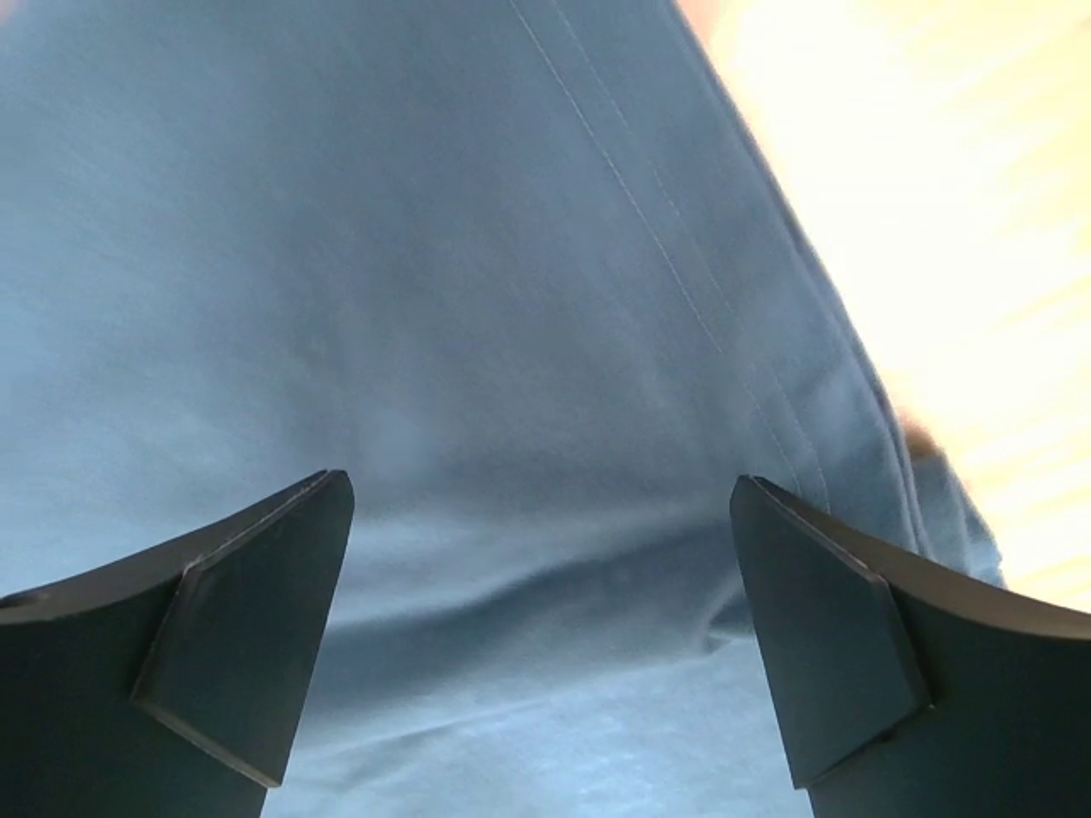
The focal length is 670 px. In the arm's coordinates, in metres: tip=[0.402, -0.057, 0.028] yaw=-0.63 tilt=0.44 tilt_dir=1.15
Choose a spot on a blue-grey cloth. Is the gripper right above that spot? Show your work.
Blue-grey cloth: pixel (474, 256)
Spot straight below the gripper: (540, 468)
Error right in the image ~ -0.014 m
Error up in the image ~ 0.049 m
Image right, in the arm's axes = (cos(yaw), sin(yaw)) = (cos(-0.63), sin(-0.63)) = (0.808, -0.589)
Image up, in the arm's axes = (-sin(yaw), cos(yaw)) = (0.589, 0.808)
Move = error right * image right + error up * image up = -0.014 * (0.808, -0.589) + 0.049 * (0.589, 0.808) = (0.018, 0.048) m
Target = tip + move = (0.402, -0.057) + (0.018, 0.048) = (0.420, -0.009) m
Distance to move = sqrt(0.018**2 + 0.048**2) = 0.051 m
Lined up (within 0.02 m)? 0.051 >= 0.02, so no
